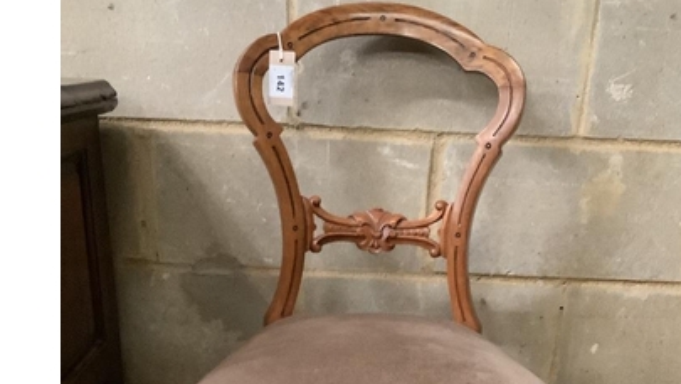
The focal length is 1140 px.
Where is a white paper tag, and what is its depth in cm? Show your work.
Location: (281, 78)
Edges: (279, 51), (279, 103)
Size in the image = 103 - 51 = 52 px
Real size ≈ 6.8 cm
Distance from the camera = focal length * real size / size in the image = 1140 * 6.8 / 52 = 149.1 cm
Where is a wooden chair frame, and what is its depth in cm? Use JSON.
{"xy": [283, 302], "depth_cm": 152.4}
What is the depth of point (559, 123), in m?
1.615
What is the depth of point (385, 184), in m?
1.644
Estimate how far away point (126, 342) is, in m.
1.741
